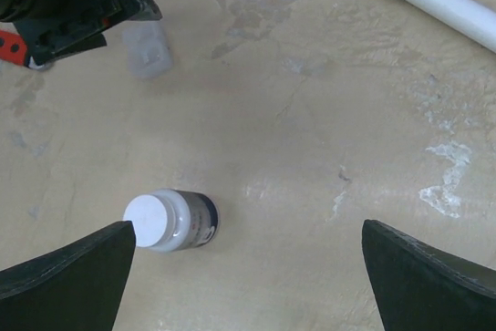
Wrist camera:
| side offset the white cap (meters; use signs: + is right) | -0.08 |
| the white cap depth (meters) | 0.30 |
